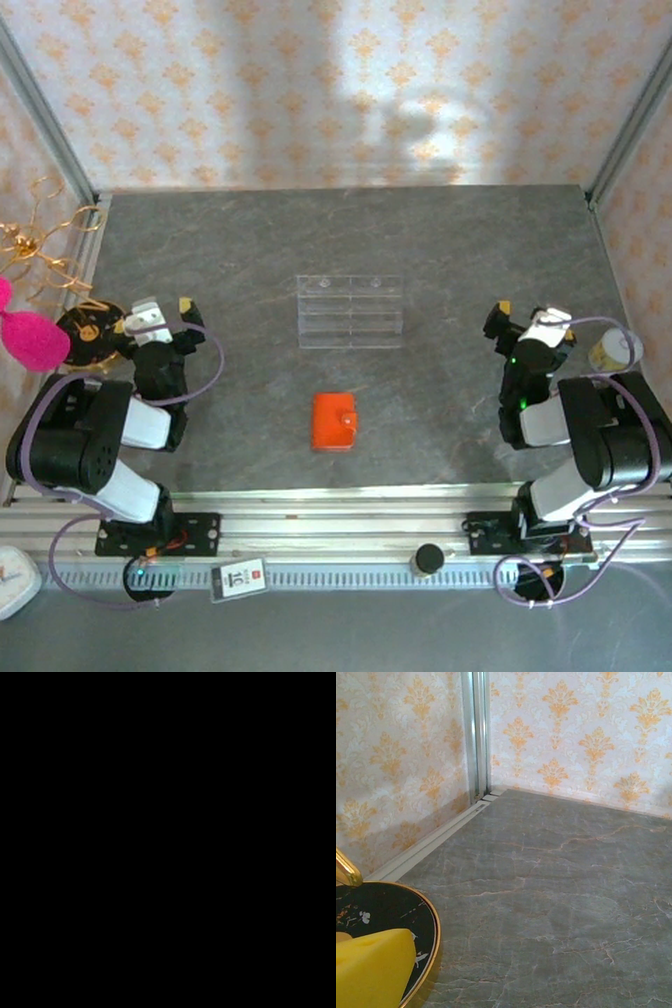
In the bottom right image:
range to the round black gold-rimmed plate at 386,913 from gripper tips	0.19 m
